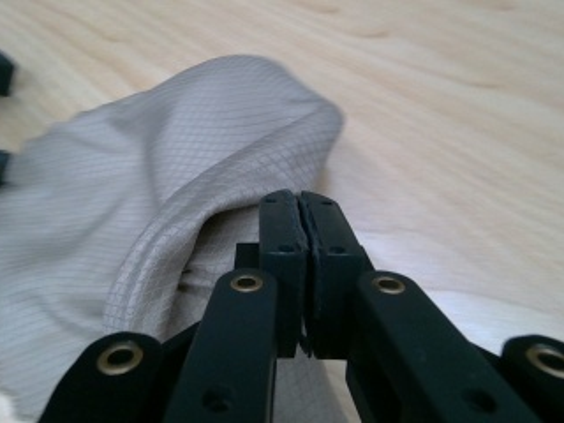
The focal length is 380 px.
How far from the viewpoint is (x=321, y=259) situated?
0.261ft

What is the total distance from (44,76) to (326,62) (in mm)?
153

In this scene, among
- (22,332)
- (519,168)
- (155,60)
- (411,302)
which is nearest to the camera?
(411,302)

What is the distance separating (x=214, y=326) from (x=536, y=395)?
0.047 metres

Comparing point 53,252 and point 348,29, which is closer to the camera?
point 53,252

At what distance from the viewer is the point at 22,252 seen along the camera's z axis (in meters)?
0.156

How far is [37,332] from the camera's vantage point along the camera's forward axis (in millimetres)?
142

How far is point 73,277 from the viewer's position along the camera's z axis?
148 mm

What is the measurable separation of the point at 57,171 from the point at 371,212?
0.476ft

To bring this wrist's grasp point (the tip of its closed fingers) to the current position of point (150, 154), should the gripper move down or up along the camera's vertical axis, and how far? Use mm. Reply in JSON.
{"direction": "up", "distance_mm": 32}

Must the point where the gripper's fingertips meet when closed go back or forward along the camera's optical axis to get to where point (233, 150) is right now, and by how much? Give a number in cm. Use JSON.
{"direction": "forward", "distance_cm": 4.9}

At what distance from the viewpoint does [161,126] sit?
0.170 metres

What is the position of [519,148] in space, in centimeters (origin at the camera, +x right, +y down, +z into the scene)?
(11.0, -2.9, 18.2)

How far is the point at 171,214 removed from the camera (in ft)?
0.408

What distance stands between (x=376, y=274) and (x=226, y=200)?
65mm

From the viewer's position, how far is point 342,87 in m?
0.198

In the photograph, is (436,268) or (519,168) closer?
(436,268)

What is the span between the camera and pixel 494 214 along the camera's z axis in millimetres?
167

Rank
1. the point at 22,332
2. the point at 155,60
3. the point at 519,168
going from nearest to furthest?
the point at 22,332, the point at 519,168, the point at 155,60

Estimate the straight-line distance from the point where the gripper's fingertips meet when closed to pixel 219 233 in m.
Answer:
0.040

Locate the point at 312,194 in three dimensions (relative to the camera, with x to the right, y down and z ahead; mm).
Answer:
(9, -5, 114)

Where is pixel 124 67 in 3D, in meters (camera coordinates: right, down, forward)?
(-0.086, -0.078, 0.204)

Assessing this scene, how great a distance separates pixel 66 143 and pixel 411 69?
0.179 m

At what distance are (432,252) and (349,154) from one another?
5.7cm

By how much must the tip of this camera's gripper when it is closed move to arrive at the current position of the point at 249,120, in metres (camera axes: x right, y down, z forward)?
(-0.018, -0.046, 0.055)

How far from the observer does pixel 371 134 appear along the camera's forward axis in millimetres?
185

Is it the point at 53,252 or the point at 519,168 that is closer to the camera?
the point at 53,252
